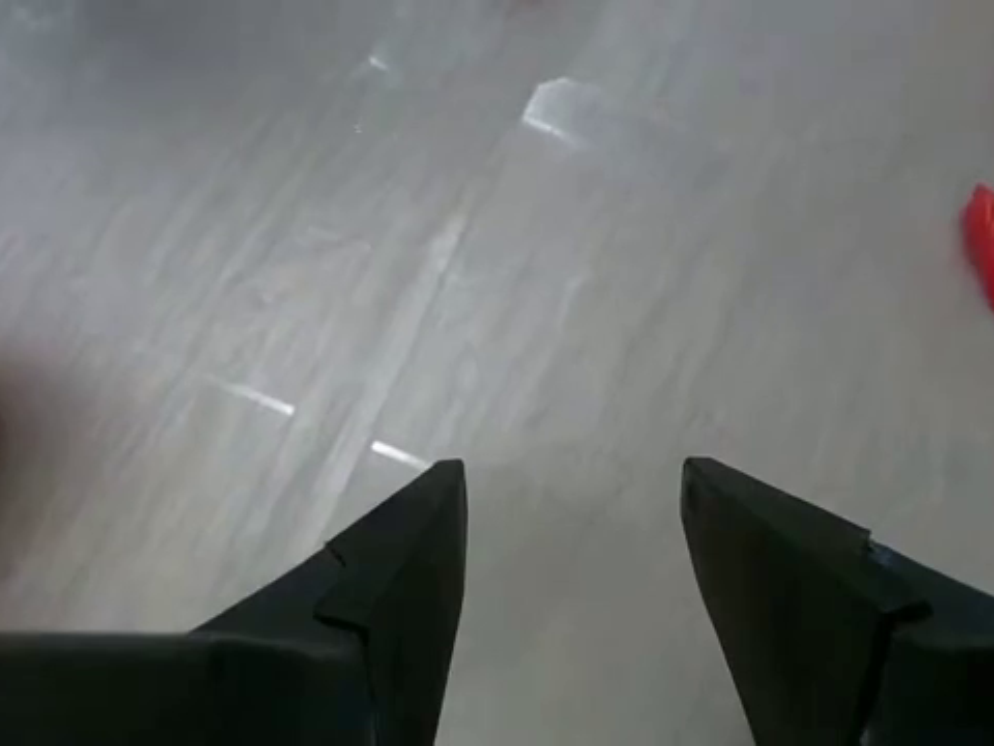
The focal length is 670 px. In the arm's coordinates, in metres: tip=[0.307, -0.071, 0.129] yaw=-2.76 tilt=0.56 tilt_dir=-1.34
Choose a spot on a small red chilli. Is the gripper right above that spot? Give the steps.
Small red chilli: at (988, 214)
Going straight down, the gripper lands at: (504, 508)
Error right in the image ≈ 0.181 m
Error up in the image ≈ 0.107 m
Image right, in the arm's axes = (cos(yaw), sin(yaw)) = (cos(-2.76), sin(-2.76)) = (-0.928, -0.372)
Image up, in the arm's axes = (-sin(yaw), cos(yaw)) = (0.372, -0.928)
Move = error right * image right + error up * image up = 0.181 * (-0.928, -0.372) + 0.107 * (0.372, -0.928) = (-0.128, -0.167) m
Target = tip + move = (0.307, -0.071) + (-0.128, -0.167) = (0.179, -0.238) m
Distance to move = sqrt((-0.128)^2 + (-0.167)^2) = 0.210 m
Lined up (within 0.02 m)? 0.210 >= 0.02, so no
